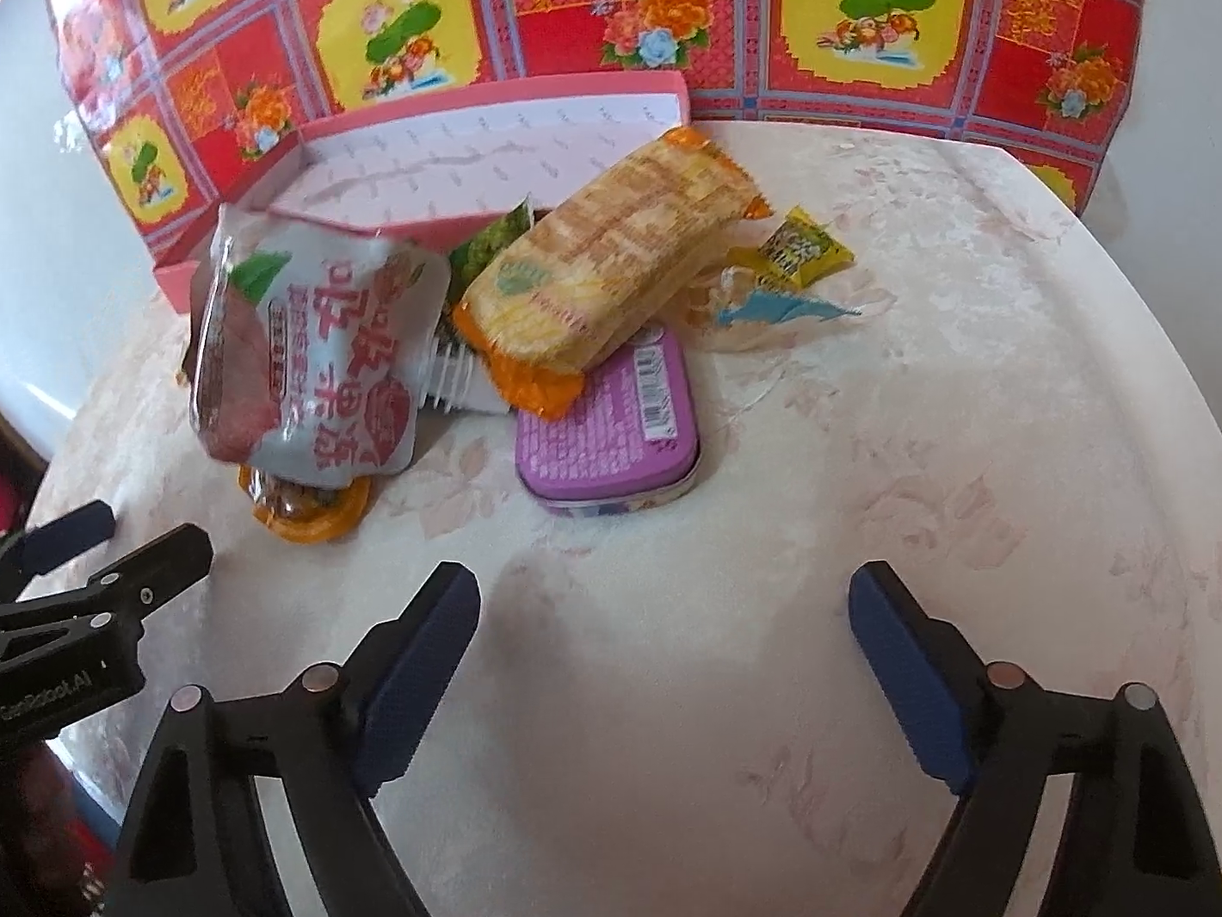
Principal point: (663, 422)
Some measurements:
xyz of the pink jelly pouch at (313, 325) relative to the camera, in centimetres, axes x right, y down, z forward. (-8.8, -2.4, 10.9)
